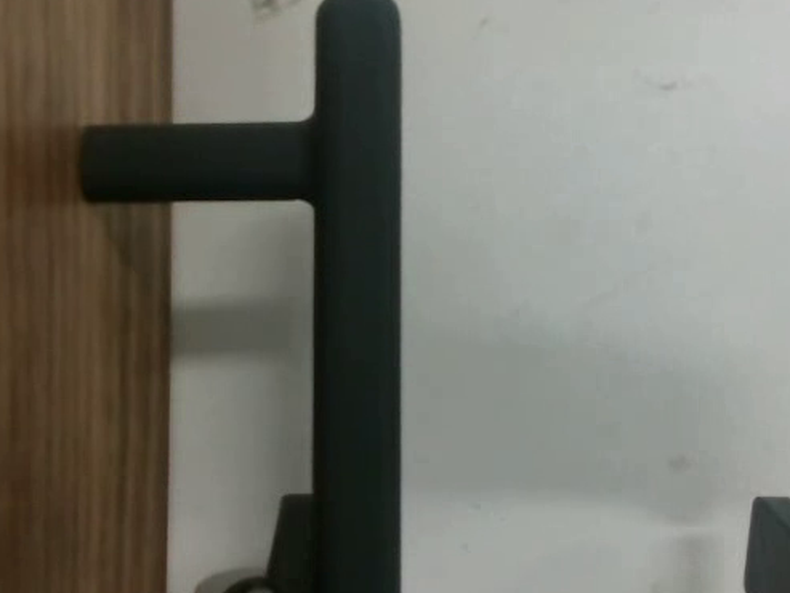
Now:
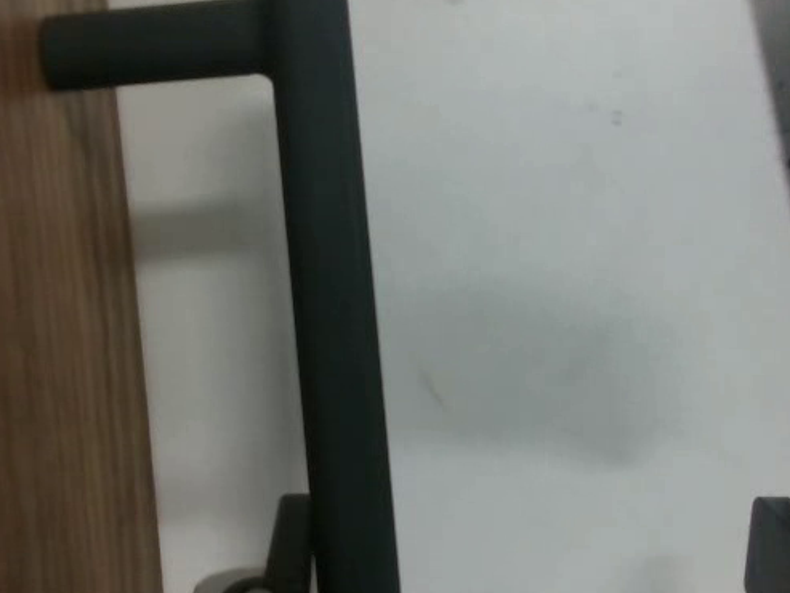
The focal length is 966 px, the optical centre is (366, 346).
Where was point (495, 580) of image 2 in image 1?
out of view
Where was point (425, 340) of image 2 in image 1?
out of view
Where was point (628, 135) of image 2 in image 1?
out of view
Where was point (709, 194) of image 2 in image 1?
out of view
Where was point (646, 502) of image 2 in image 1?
out of view
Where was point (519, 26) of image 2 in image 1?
out of view
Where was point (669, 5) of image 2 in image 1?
out of view
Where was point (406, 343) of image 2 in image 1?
out of view
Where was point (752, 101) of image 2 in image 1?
out of view
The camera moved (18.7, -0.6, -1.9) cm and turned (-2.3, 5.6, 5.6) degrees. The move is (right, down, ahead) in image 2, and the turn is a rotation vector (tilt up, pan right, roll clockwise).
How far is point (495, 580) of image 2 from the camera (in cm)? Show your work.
In image 1: out of view, so can't triangulate
Depth ≈ 25.1 cm
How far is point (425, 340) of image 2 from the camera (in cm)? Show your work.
In image 1: out of view, so can't triangulate
Depth ≈ 25.2 cm
